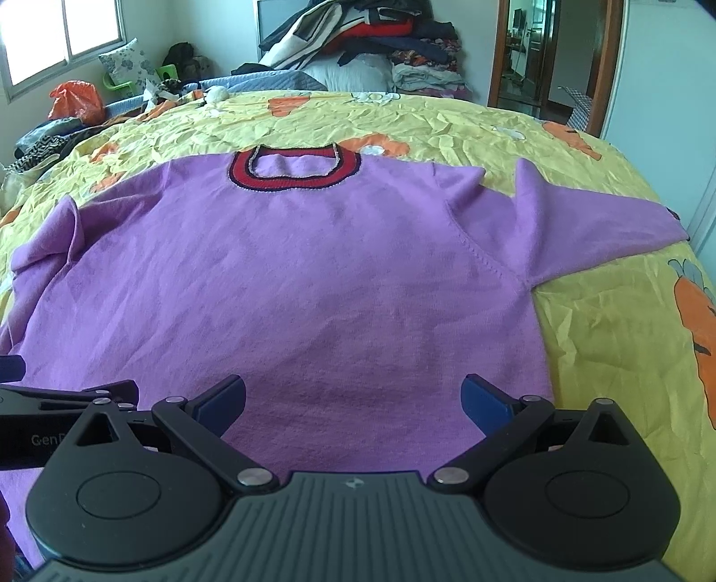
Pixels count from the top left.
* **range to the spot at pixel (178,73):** 76.2 inches
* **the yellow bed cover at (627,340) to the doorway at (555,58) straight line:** 160.1 inches
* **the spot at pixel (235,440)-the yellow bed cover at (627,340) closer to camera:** the spot at pixel (235,440)
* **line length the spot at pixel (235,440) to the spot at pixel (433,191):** 11.4 inches
